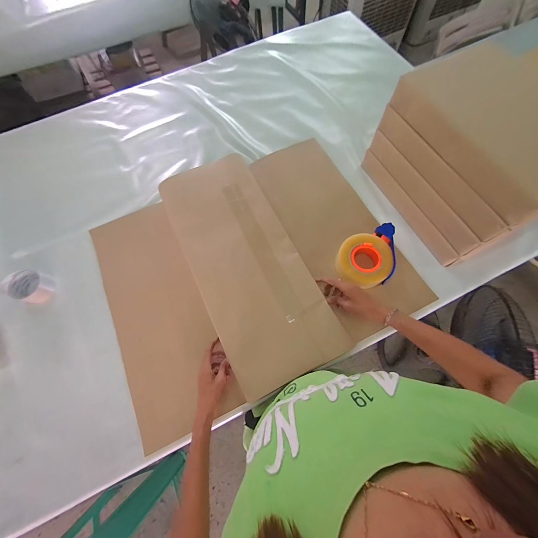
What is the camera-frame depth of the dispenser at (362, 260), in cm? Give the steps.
Edges: (377, 227), (376, 286)
Real span parallel to the image plane ≈ 15.2 cm
Span in pixels = √((377 − 376)² + (286 − 227)²) = 59 px
Focal length ≈ 240 px
Depth = focal length × real span / span in pixels = 240 × 15.2 / 59 = 61.8 cm
